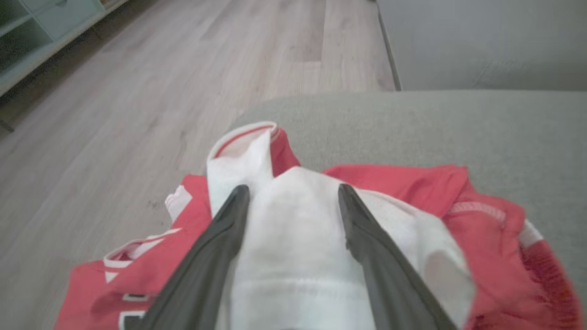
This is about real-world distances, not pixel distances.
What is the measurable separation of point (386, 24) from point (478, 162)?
0.881 meters

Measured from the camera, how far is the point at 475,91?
10.54 inches

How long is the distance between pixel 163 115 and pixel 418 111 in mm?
982

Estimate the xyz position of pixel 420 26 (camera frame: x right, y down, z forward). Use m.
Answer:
(0.312, -0.367, 0.536)

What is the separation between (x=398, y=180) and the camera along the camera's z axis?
15.4cm

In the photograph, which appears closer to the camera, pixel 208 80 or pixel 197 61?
pixel 208 80

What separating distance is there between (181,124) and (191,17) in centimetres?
115.8

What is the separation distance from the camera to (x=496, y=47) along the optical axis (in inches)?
14.01

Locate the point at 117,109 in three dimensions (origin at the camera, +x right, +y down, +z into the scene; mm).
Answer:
(-812, -302, 1002)

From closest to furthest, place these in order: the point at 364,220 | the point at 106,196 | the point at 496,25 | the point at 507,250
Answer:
1. the point at 364,220
2. the point at 507,250
3. the point at 496,25
4. the point at 106,196

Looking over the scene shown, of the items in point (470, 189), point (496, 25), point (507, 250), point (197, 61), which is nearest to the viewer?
point (507, 250)

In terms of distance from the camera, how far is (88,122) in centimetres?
97.8

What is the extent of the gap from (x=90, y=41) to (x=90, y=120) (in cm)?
110.9

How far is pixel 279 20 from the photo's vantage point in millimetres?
1316

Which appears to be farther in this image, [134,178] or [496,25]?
[134,178]

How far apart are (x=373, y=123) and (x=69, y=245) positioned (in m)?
0.884

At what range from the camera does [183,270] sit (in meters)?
0.064

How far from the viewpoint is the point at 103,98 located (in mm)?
1079

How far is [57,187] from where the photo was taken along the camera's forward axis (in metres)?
0.772

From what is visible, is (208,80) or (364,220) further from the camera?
(208,80)

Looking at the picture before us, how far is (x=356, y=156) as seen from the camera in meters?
0.219

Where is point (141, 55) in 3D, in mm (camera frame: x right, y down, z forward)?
(-911, -717, 1300)

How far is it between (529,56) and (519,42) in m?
0.031
